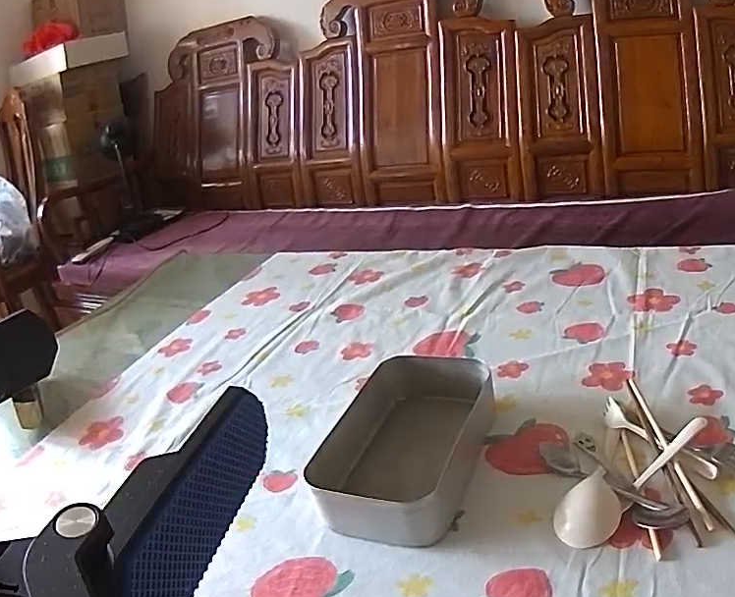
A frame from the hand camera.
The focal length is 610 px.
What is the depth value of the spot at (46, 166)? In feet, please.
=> The camera is 6.7ft from the spot at (46, 166).
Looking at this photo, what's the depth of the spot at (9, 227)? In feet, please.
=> I'd say 6.1ft.
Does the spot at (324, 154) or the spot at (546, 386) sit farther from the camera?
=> The spot at (324, 154) is the more distant one.
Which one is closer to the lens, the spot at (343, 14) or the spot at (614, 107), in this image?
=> The nearer one is the spot at (614, 107).
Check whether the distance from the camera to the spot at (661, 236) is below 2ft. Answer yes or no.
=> no
